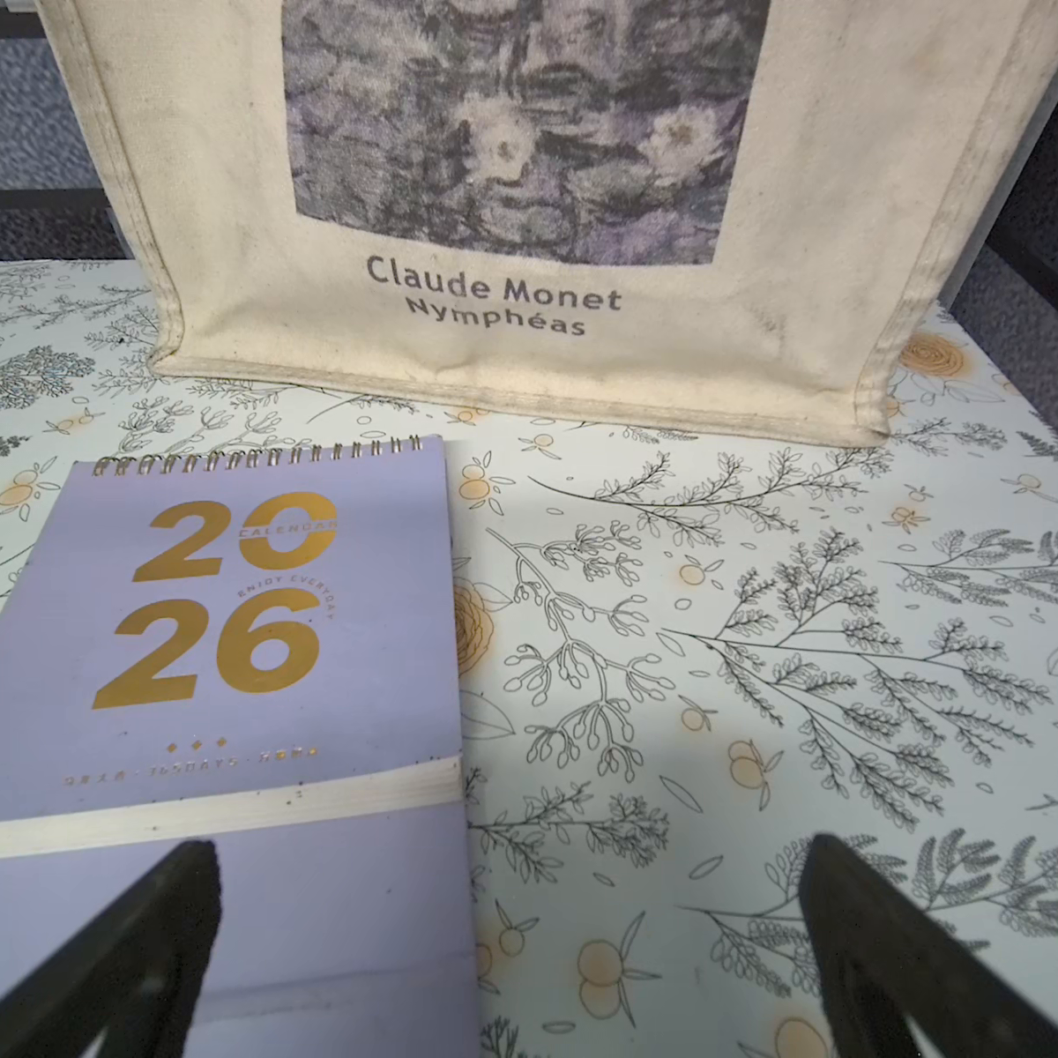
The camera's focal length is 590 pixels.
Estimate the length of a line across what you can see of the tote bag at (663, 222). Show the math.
Real span ~ 35.7 cm
Edges: (120, 222), (973, 222)
Span in pixels = 973 - 120 = 853 px
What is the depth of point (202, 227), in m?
0.276
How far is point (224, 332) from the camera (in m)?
0.311
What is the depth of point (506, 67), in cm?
20.0
